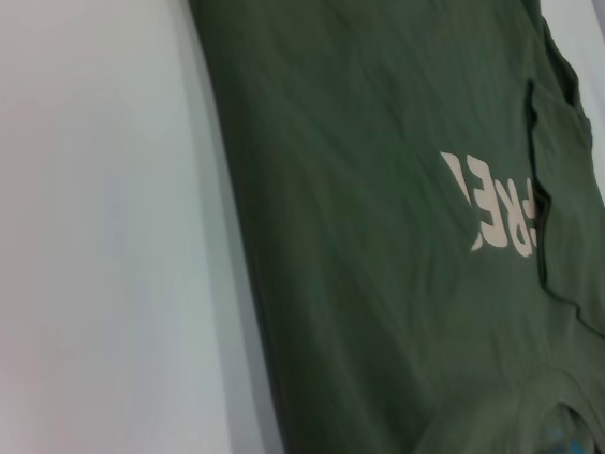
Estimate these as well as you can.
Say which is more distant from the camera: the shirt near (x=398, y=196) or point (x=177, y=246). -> The shirt near (x=398, y=196).
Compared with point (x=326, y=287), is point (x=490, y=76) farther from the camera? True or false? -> True.
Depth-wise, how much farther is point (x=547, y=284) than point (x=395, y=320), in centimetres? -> 16.4 cm.
